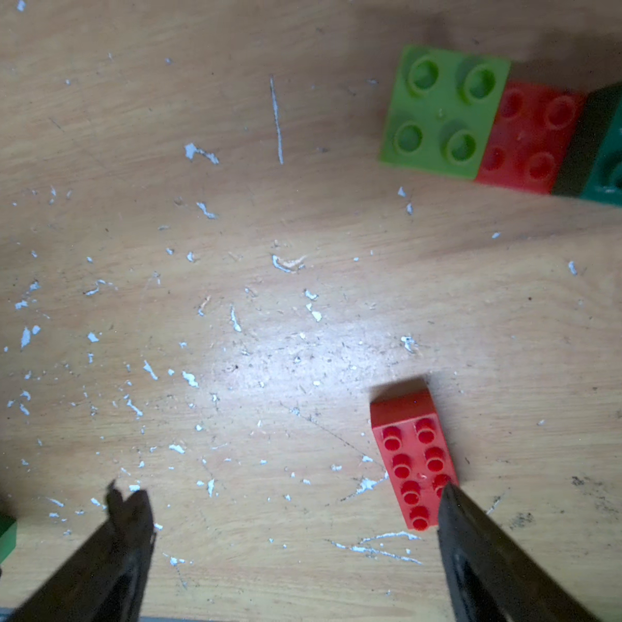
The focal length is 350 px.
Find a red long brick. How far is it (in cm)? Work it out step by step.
Location: (414, 457)
Edge pixels: (386, 470), (447, 449)
Size in pixels = √((447 - 386)² + (470 - 449)²) = 65 px
Real size ≈ 3.1 cm
Distance from the camera = focal length × real size / size in pixels = 350 × 3.1 / 65 = 16.7 cm
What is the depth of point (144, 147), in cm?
16.2
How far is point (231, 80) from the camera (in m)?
0.147
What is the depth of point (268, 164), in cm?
15.5
